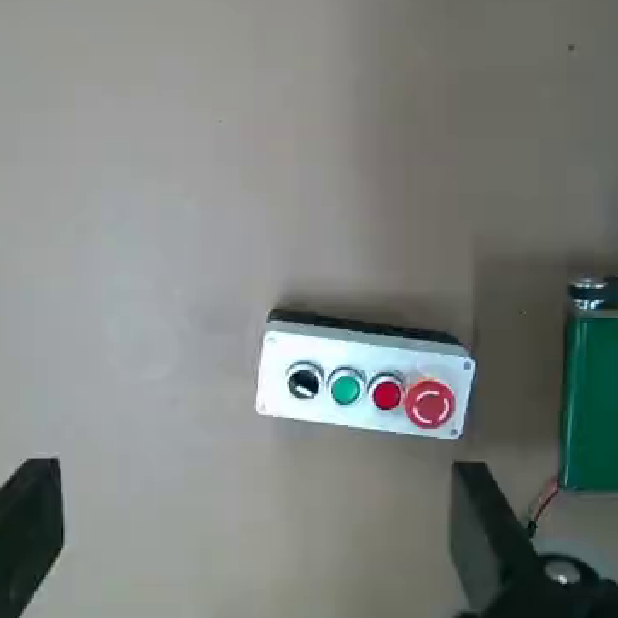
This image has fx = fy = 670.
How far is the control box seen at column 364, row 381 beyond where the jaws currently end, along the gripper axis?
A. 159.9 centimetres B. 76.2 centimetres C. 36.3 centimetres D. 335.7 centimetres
C.
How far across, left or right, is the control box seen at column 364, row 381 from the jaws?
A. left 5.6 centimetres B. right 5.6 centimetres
B.
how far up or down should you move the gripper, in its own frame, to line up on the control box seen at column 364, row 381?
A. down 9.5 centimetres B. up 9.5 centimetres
A.
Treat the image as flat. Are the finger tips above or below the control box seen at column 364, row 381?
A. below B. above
A.
